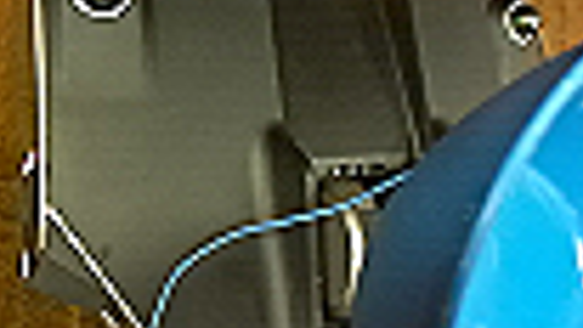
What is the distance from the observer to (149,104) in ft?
1.46

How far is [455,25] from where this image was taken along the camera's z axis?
0.64 meters

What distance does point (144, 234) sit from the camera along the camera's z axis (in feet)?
1.37

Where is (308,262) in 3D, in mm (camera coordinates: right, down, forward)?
(14, 85, 452)

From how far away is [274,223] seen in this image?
45.0 centimetres

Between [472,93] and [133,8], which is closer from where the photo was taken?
[133,8]

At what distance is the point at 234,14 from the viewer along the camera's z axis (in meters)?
0.49

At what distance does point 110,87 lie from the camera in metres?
0.43

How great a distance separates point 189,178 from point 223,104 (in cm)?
7.7

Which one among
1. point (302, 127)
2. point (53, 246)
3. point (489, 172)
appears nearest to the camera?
point (489, 172)

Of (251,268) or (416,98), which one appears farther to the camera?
(416,98)

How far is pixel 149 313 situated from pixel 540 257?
312mm

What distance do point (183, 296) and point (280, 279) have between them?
0.08 meters

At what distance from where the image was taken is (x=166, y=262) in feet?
1.38

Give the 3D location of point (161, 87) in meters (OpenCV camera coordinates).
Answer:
(-0.118, -0.069, 0.452)

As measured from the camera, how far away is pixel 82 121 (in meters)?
0.42

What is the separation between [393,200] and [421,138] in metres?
0.46

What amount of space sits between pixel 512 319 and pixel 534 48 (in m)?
0.60

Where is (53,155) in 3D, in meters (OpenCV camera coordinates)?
(-0.194, -0.007, 0.406)

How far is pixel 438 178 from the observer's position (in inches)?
5.16

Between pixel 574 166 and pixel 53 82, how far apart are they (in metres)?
0.39

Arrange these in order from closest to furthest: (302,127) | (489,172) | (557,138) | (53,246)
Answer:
(489,172) → (557,138) → (53,246) → (302,127)

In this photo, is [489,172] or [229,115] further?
[229,115]
